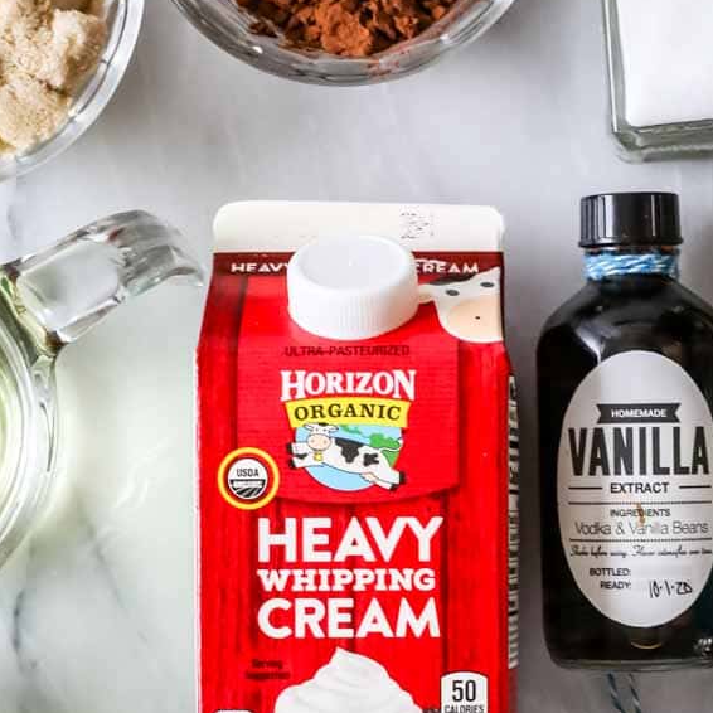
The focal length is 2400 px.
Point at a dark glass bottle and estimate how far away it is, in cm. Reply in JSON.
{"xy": [638, 455], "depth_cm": 56.1}
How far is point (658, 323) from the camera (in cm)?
56.5
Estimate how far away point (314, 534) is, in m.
0.546
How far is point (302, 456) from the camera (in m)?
0.544
